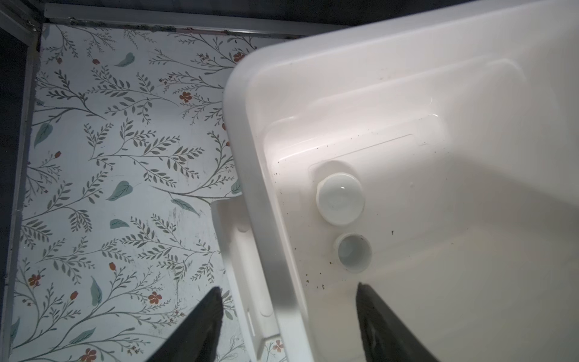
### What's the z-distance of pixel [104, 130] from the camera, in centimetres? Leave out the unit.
27

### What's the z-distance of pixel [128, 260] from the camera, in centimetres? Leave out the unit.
25

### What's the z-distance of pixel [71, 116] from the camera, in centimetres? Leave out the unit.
26

